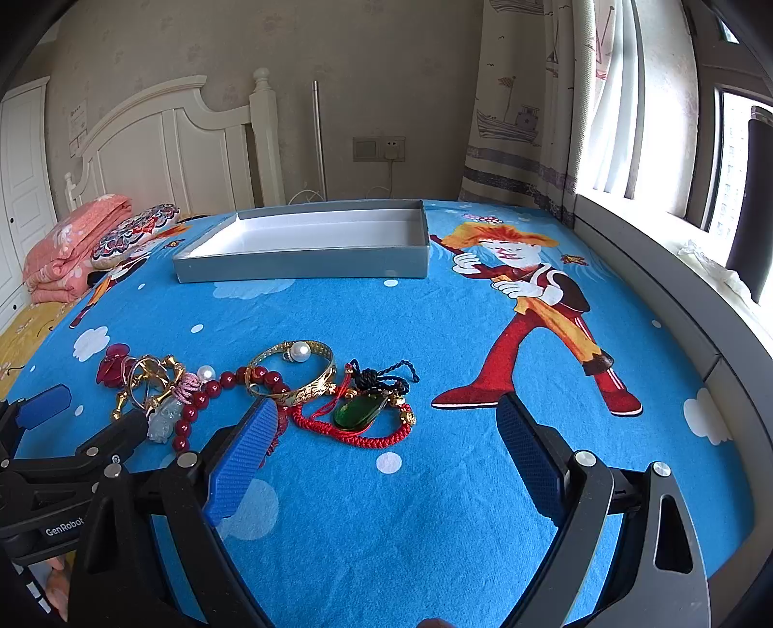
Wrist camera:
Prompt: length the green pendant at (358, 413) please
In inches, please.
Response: 1.2

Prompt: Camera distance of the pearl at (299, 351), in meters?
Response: 0.193

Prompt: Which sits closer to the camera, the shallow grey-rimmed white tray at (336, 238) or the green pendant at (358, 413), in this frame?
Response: green pendant

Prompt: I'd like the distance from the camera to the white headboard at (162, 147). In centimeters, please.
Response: 80.7

